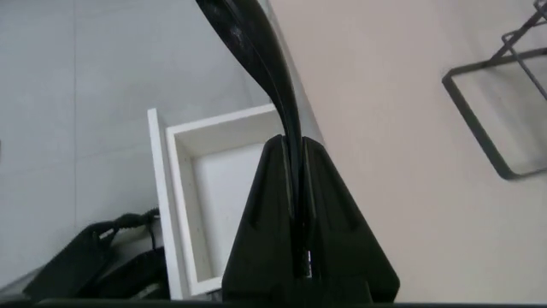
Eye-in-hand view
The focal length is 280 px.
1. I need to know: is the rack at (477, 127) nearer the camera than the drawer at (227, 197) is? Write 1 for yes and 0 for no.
1
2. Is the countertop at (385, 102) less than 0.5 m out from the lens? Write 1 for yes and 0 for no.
1
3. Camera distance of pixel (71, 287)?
approximately 67.6 cm
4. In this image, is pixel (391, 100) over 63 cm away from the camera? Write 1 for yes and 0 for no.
0
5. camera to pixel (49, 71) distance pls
approximately 127.2 cm
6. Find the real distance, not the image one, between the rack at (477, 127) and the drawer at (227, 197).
approximately 50.2 cm
